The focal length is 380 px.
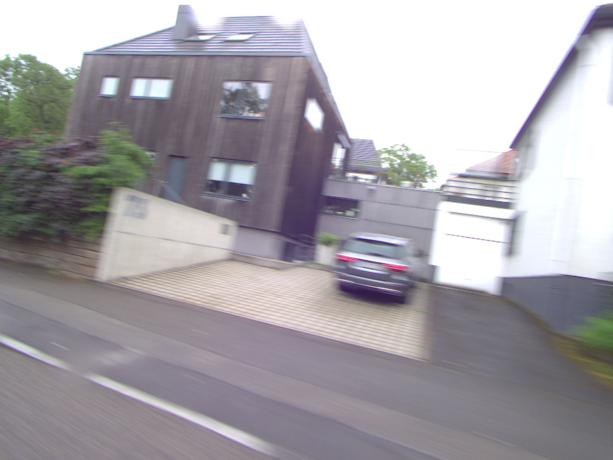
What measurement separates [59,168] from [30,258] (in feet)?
6.65

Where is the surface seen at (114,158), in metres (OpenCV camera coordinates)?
(-3.73, -1.33, 7.37)

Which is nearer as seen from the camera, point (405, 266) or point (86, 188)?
point (86, 188)

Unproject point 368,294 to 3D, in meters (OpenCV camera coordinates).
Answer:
(1.56, 1.56, 9.52)

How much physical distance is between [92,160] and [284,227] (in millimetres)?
6813

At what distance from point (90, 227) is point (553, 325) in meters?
10.0

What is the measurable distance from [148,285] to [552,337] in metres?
8.28

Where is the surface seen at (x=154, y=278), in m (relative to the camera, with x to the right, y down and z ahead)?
(-3.31, 1.02, 8.19)

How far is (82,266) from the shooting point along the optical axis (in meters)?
7.54

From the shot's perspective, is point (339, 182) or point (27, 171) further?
point (339, 182)

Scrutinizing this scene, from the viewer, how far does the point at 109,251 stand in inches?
291

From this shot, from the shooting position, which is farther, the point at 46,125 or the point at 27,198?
the point at 46,125

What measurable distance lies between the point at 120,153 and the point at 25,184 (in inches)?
82.3

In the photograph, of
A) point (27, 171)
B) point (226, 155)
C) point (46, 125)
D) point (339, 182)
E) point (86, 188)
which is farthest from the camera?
point (46, 125)

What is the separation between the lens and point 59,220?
7.57m

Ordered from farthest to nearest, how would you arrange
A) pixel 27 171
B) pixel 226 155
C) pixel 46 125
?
pixel 46 125
pixel 226 155
pixel 27 171

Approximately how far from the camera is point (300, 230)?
49.3 ft

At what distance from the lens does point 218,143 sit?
1381 cm

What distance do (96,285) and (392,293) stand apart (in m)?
5.88

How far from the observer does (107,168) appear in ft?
24.1

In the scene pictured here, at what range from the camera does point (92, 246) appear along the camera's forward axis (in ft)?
24.8

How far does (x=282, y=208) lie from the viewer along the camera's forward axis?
12934 mm

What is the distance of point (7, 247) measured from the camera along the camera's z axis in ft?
27.2
